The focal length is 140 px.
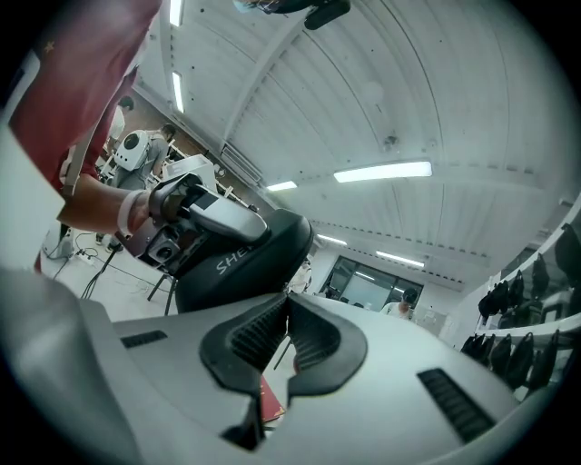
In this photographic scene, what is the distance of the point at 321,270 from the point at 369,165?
4.203 meters

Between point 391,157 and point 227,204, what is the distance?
202.4 cm

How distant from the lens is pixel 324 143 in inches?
71.75

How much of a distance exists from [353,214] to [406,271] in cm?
285.1

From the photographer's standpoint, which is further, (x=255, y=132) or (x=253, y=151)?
(x=253, y=151)

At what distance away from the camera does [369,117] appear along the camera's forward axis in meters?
1.134

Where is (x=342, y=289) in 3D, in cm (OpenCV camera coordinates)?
(192.0, 226.0, 454.8)

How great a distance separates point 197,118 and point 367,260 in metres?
6.918

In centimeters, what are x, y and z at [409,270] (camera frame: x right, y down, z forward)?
(384.5, 137.8, 344.8)

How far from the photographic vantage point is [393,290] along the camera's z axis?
3.613m

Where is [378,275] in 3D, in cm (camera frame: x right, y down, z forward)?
(307.4, 168.9, 414.3)

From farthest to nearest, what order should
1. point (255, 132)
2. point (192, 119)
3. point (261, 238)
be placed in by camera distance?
point (192, 119), point (255, 132), point (261, 238)

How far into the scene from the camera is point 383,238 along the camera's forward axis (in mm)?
2970

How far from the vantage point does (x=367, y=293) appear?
13.156 feet

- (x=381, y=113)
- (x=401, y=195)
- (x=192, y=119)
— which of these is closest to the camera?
(x=381, y=113)

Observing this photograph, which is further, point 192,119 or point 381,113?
point 192,119

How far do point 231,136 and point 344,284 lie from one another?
5.836 m

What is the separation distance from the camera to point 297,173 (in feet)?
9.664

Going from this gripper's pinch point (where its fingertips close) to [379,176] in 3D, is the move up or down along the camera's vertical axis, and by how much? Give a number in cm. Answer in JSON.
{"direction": "up", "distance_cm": 63.3}

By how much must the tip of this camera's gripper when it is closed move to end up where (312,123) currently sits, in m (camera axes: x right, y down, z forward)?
(0.323, -1.499, 1.509)

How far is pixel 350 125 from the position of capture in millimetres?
1355

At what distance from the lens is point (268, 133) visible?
2233 millimetres

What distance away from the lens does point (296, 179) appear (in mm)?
3164

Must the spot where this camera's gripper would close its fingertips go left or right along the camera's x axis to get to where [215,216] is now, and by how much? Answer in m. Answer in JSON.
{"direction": "left", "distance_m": 0.056}

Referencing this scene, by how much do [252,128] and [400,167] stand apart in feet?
8.483

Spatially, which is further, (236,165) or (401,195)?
(236,165)

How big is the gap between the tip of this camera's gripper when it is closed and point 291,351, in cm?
241.9
